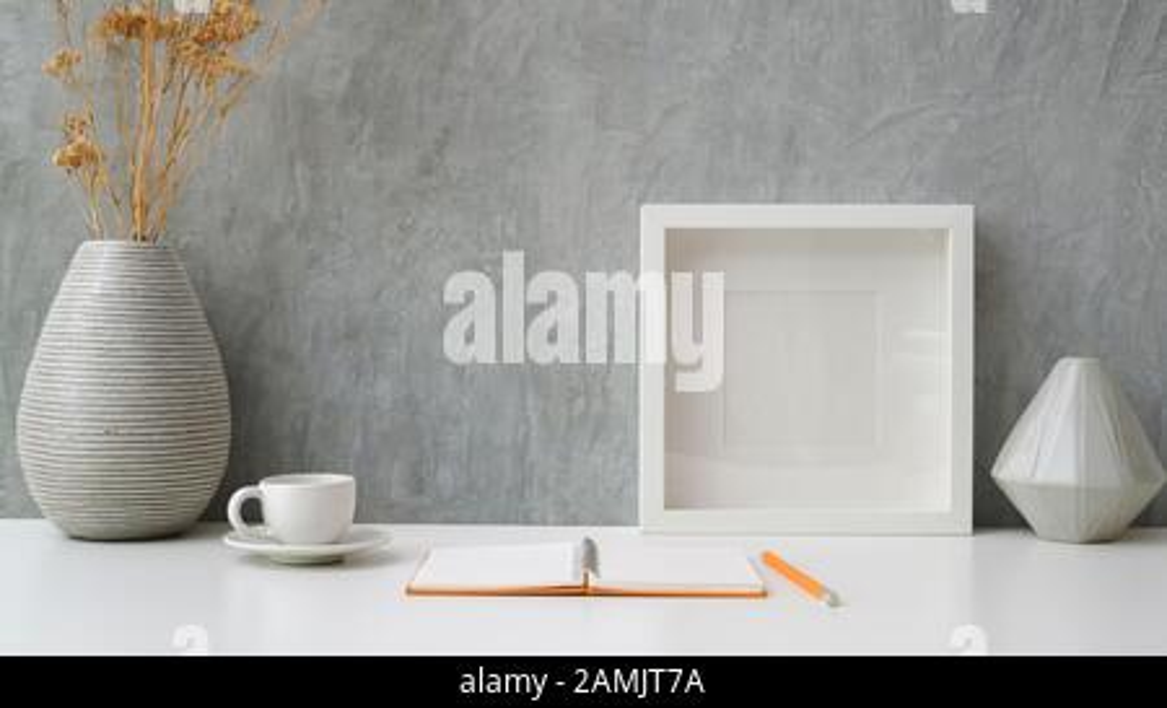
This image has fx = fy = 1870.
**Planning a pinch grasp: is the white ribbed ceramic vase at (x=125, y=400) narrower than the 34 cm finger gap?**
yes

